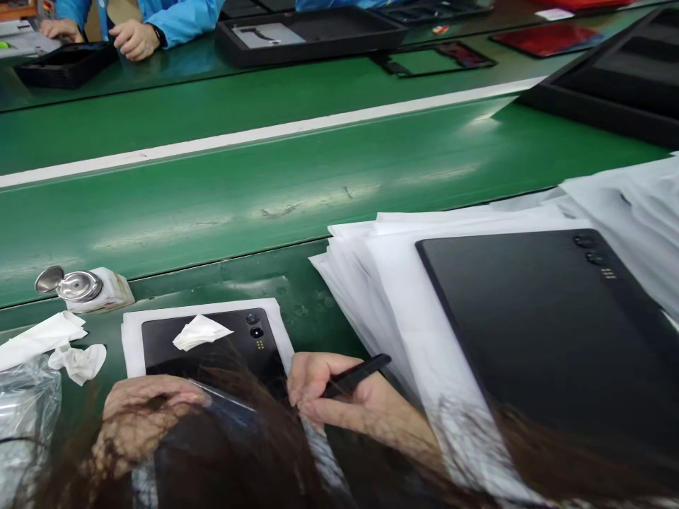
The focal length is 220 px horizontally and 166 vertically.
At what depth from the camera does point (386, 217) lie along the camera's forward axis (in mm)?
318

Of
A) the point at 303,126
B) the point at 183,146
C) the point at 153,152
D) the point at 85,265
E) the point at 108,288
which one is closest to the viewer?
the point at 108,288

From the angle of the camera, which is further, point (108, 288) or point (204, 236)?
point (204, 236)

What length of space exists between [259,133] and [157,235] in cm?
35.5

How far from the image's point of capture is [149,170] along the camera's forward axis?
1.021 feet

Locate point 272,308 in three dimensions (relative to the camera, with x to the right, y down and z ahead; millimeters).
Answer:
(-71, 94, 303)

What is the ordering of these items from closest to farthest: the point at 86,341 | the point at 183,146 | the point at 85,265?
the point at 86,341 < the point at 85,265 < the point at 183,146

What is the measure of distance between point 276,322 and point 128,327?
0.614ft

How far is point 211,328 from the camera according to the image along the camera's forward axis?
0.243 m

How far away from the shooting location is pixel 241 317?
0.273 m

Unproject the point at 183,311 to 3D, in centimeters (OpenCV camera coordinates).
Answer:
(-16.6, 9.9, 23.8)

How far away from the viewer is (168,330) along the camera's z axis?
218 mm

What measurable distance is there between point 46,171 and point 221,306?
460 millimetres

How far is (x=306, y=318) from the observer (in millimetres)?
333

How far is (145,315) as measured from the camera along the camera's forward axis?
0.212 metres

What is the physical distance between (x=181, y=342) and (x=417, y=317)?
0.753 feet

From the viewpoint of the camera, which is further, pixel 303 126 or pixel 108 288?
pixel 303 126

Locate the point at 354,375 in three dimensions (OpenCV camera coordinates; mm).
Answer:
(11, 135, 236)

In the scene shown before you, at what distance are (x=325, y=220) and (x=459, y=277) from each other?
0.187m

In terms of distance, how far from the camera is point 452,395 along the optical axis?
26.7 centimetres

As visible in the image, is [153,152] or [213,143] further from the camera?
[213,143]

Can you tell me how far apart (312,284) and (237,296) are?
10.5 cm

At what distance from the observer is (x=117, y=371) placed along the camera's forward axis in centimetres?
19.0
